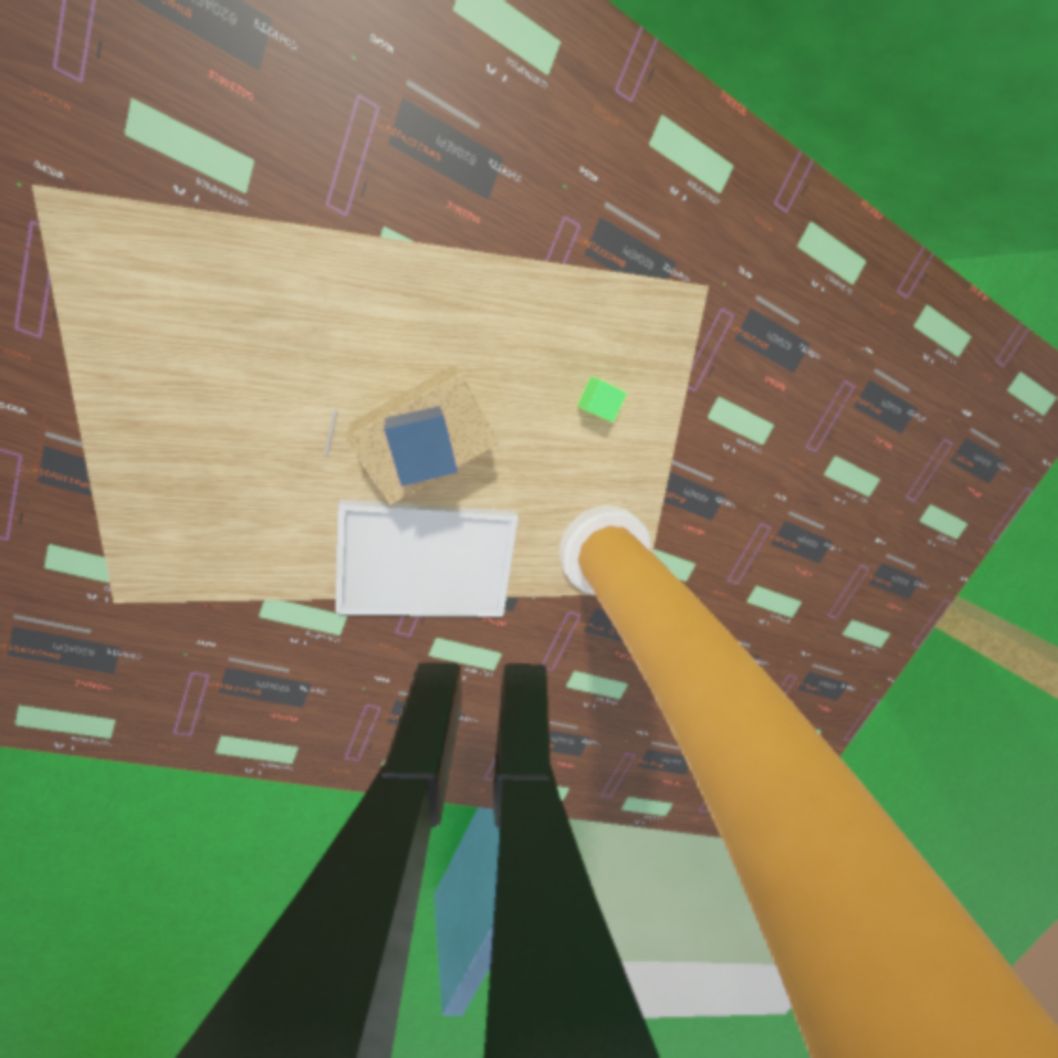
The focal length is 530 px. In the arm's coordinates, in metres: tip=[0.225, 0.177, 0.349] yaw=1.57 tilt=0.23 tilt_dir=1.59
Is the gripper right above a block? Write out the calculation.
Block: pixel (420, 444)
Where the gripper would land: (425, 437)
Error right in the image ~ -0.004 m
Error up in the image ~ -0.005 m
Image right, in the arm's axes = (cos(yaw), sin(yaw)) = (cos(1.57), sin(1.57)) = (0.001, 1.000)
Image up, in the arm's axes = (-sin(yaw), cos(yaw)) = (-1.000, 0.001)
Move = error right * image right + error up * image up = -0.004 * (0.001, 1.000) + (-0.005) * (-1.000, 0.001) = (0.005, -0.004) m
Target = tip + move = (0.225, 0.177) + (0.005, -0.004) = (0.230, 0.173) m
Length of the move = sqrt(0.005**2 + (-0.004)**2) = 0.006 m
Lined up (within 0.02 m)? 0.006 < 0.02, so yes
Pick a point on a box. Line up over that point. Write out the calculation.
Box: pixel (441, 395)
Where the gripper would land: (425, 437)
Error right in the image ~ 0.014 m
Error up in the image ~ 0.021 m
Image right, in the arm's axes = (cos(yaw), sin(yaw)) = (cos(1.57), sin(1.57)) = (0.001, 1.000)
Image up, in the arm's axes = (-sin(yaw), cos(yaw)) = (-1.000, 0.001)
Move = error right * image right + error up * image up = 0.014 * (0.001, 1.000) + 0.021 * (-1.000, 0.001) = (-0.021, 0.014) m
Target = tip + move = (0.225, 0.177) + (-0.021, 0.014) = (0.204, 0.191) m
Length of the move = sqrt((-0.021)**2 + 0.014**2) = 0.025 m
Lined up to begin with (within 0.02 m)? 0.025 >= 0.02, so no
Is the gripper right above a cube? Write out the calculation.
Cube: pixel (601, 399)
Where the gripper would land: (425, 437)
Error right in the image ~ 0.152 m
Error up in the image ~ 0.011 m
Image right, in the arm's axes = (cos(yaw), sin(yaw)) = (cos(1.57), sin(1.57)) = (0.001, 1.000)
Image up, in the arm's axes = (-sin(yaw), cos(yaw)) = (-1.000, 0.001)
Move = error right * image right + error up * image up = 0.152 * (0.001, 1.000) + 0.011 * (-1.000, 0.001) = (-0.011, 0.152) m
Target = tip + move = (0.225, 0.177) + (-0.011, 0.152) = (0.214, 0.329) m
Length of the move = sqrt((-0.011)**2 + 0.152**2) = 0.152 m
Lined up (within 0.02 m)? 0.152 >= 0.02, so no
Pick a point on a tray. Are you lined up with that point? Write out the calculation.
Tray: pixel (422, 558)
Where the gripper would land: (425, 437)
Error right in the image ~ -0.006 m
Error up in the image ~ -0.136 m
Image right, in the arm's axes = (cos(yaw), sin(yaw)) = (cos(1.57), sin(1.57)) = (0.001, 1.000)
Image up, in the arm's axes = (-sin(yaw), cos(yaw)) = (-1.000, 0.001)
Move = error right * image right + error up * image up = -0.006 * (0.001, 1.000) + (-0.136) * (-1.000, 0.001) = (0.136, -0.006) m
Target = tip + move = (0.225, 0.177) + (0.136, -0.006) = (0.361, 0.171) m
Length of the move = sqrt(0.136**2 + (-0.006)**2) = 0.136 m
Lined up (within 0.02 m)? 0.136 >= 0.02, so no
